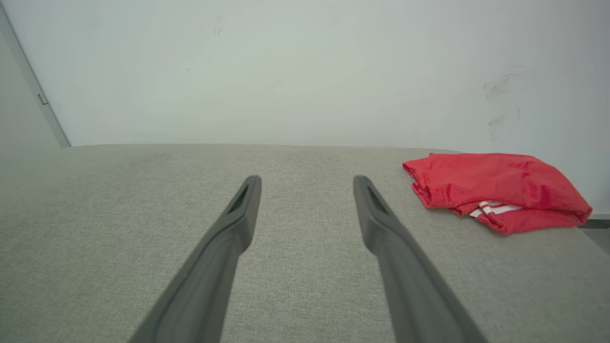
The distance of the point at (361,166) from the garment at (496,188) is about 19.8 centimeters.
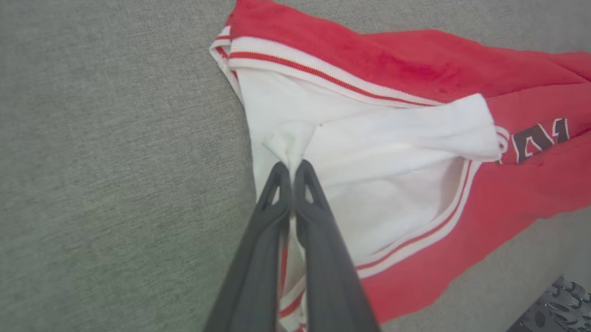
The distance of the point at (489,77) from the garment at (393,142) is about 11.7 centimeters.
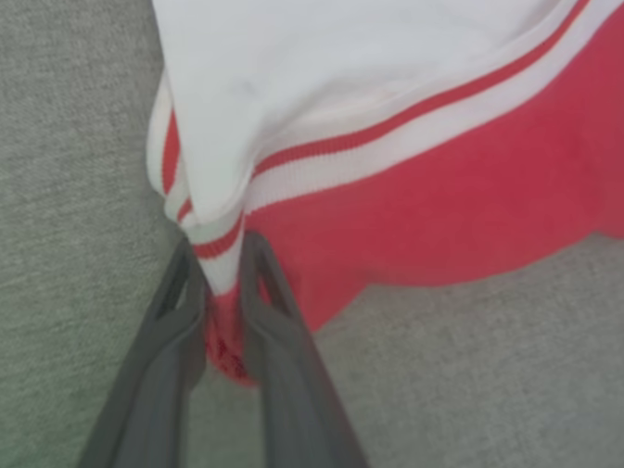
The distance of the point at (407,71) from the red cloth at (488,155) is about 3.3 centimeters.
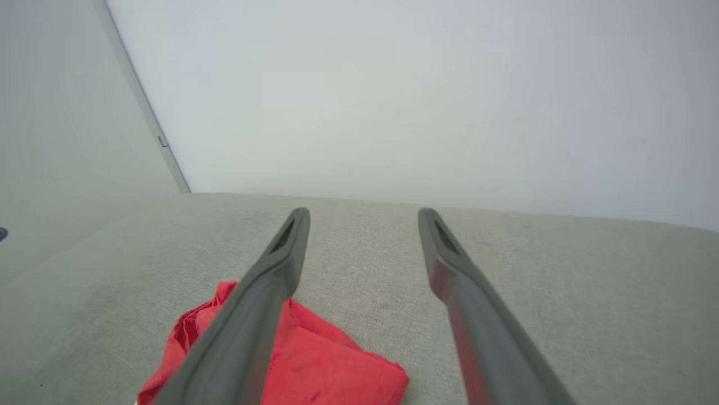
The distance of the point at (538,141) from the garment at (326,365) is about 52.2 centimeters.
